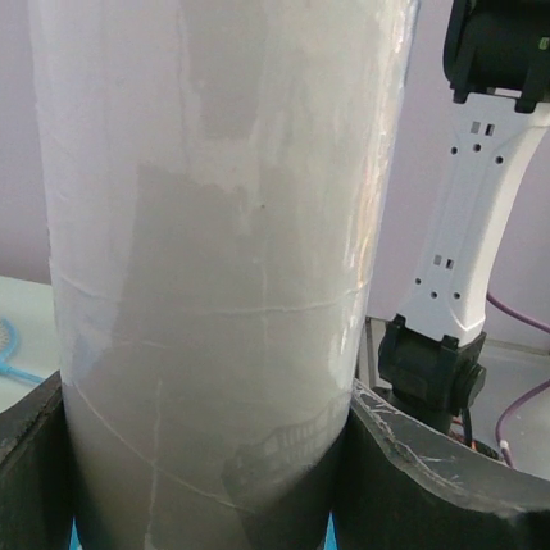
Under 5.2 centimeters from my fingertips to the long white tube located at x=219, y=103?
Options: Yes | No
No
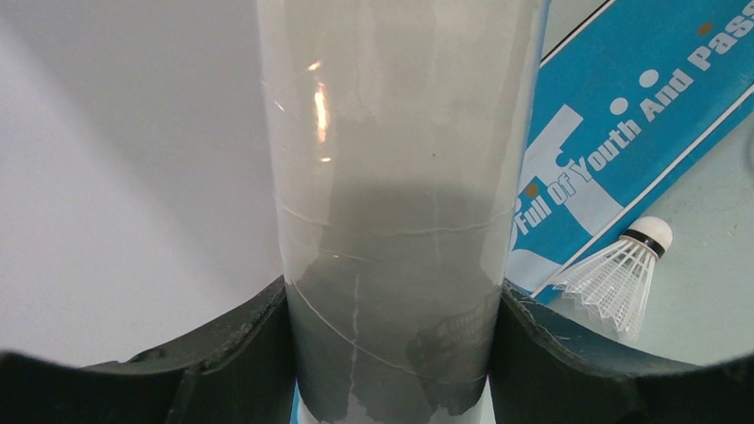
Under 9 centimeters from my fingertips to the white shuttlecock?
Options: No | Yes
No
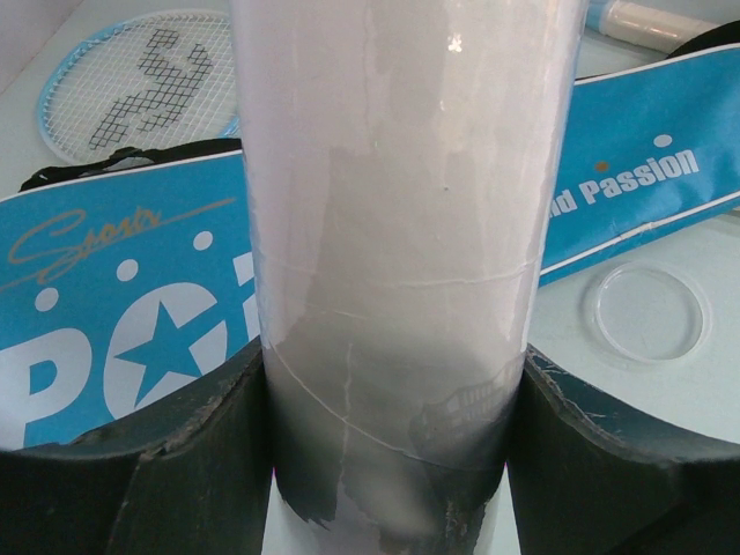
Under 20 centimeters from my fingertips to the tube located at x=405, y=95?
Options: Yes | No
Yes
